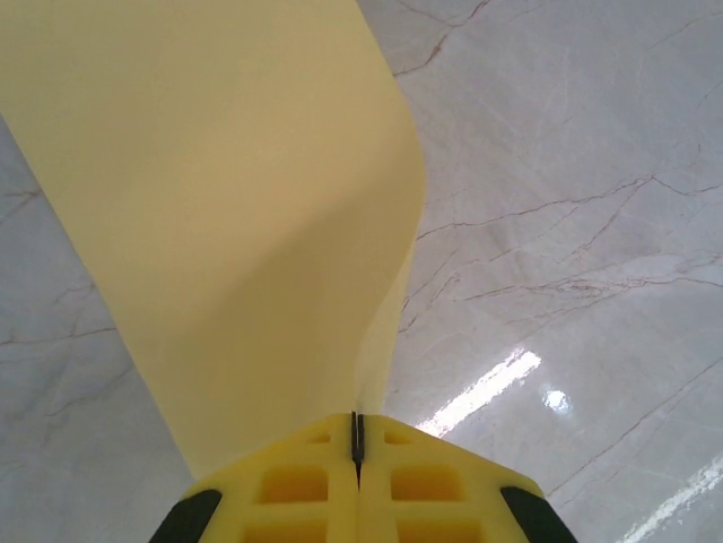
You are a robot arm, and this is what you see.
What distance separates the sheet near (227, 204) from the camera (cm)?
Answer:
12.7 cm
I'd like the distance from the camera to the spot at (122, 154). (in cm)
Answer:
12.2 cm
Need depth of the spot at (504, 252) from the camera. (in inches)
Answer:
5.7 in
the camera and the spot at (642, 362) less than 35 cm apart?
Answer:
yes
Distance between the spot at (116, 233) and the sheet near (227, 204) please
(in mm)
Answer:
31 mm
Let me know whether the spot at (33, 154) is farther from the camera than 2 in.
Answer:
yes
